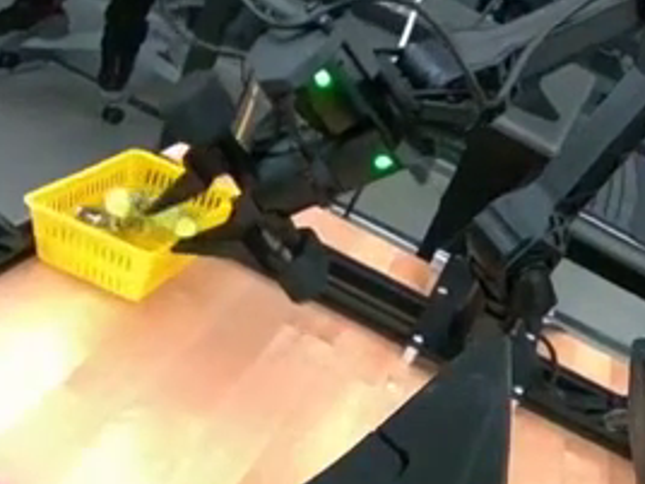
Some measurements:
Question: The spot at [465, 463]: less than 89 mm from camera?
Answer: yes

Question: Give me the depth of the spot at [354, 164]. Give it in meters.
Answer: The depth is 0.558 m.

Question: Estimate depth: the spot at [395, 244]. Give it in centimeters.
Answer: Looks like 92.7 cm.

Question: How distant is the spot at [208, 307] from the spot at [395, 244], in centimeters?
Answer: roughly 28.8 cm

